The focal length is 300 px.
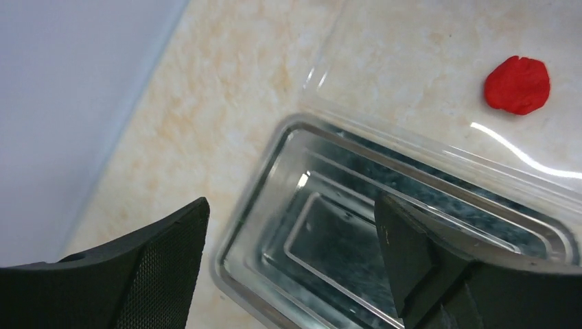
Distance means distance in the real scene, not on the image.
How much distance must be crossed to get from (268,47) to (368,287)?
0.361 meters

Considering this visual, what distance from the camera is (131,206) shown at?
1.610 ft

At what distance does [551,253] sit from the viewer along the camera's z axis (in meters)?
0.281

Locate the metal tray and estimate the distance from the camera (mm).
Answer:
[343,240], 355 mm

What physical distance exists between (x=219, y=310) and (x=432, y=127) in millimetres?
360

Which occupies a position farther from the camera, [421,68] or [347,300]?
[421,68]

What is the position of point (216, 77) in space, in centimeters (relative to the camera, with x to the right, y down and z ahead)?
(-12.8, -14.0, 47.7)

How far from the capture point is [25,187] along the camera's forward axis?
1.510 feet

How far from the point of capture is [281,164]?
404 millimetres

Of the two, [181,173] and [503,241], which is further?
[181,173]

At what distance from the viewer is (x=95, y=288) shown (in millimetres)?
61

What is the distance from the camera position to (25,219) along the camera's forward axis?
1.571 ft

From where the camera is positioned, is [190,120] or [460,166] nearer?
[460,166]

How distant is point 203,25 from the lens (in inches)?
20.13

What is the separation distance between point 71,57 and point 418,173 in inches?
20.49

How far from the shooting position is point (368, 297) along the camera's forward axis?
0.333 metres

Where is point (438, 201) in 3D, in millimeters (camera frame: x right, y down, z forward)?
(158, 41, 326)

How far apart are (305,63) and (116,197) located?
1.278 ft
